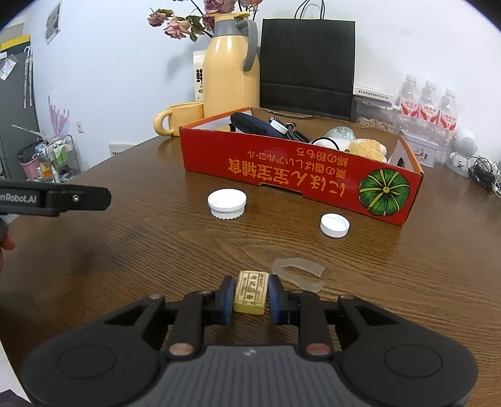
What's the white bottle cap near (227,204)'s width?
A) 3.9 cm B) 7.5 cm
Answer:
A) 3.9 cm
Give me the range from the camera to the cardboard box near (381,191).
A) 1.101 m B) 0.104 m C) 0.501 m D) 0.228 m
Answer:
D) 0.228 m
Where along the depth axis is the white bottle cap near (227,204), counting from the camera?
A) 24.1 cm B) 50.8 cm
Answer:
A) 24.1 cm
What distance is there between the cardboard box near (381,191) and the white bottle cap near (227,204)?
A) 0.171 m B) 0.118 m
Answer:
A) 0.171 m
